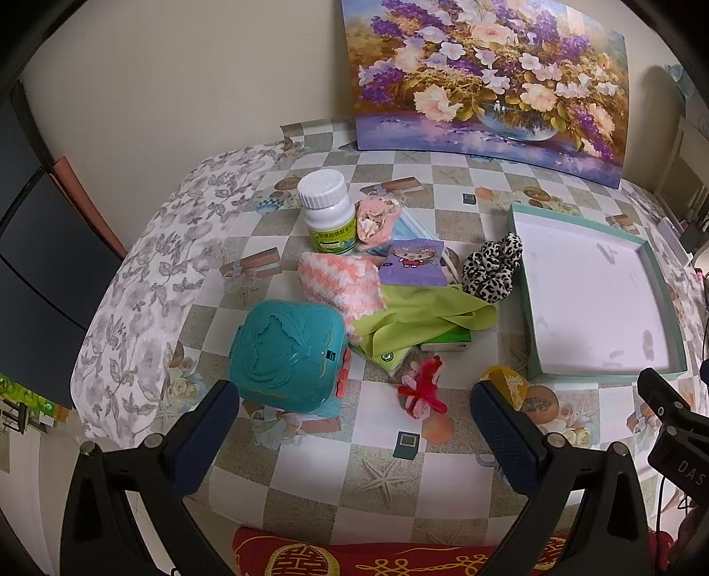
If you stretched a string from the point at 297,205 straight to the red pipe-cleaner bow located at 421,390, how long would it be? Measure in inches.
14.0 inches
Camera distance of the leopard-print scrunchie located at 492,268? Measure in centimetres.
27.7 centimetres
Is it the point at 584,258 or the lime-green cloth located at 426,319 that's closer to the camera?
the lime-green cloth located at 426,319
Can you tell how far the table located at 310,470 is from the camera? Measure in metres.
0.220 metres
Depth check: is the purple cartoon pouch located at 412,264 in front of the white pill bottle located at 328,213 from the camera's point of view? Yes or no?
yes
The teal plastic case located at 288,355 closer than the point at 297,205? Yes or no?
yes
